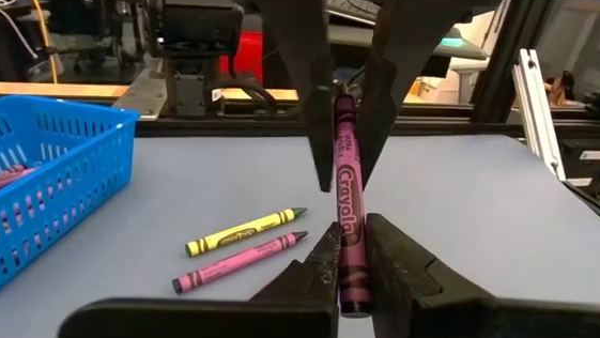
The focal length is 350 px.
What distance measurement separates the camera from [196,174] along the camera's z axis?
0.987ft

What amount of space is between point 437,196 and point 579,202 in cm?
13.8

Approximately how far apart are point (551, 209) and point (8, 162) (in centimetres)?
45.1

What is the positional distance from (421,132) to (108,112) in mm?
323

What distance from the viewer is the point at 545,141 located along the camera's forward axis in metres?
0.365

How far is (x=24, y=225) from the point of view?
18.8 centimetres

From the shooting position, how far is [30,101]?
27.8cm

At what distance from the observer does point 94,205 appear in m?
0.245

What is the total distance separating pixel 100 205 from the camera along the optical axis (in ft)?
0.831

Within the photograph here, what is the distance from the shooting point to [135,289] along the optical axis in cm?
19.3

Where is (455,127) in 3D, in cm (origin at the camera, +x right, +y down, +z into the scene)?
(18.9, -5.0, 41.6)

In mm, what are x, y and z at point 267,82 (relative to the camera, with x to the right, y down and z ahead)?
(-67, -182, 738)

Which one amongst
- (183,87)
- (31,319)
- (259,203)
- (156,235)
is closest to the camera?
(31,319)

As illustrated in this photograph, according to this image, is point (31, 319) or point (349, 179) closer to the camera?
point (349, 179)

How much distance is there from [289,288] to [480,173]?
1.088ft

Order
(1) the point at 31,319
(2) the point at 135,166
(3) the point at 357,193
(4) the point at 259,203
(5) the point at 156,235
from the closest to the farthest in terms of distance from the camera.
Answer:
(3) the point at 357,193, (1) the point at 31,319, (5) the point at 156,235, (4) the point at 259,203, (2) the point at 135,166

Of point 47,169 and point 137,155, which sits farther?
point 137,155

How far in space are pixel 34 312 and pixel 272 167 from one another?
19.6cm

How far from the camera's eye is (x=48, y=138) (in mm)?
286

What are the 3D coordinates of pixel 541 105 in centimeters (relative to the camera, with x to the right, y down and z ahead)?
(26.6, -7.0, 37.3)

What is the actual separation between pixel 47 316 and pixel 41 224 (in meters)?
0.054

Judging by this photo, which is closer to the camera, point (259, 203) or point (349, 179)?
point (349, 179)

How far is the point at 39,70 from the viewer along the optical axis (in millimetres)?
1752
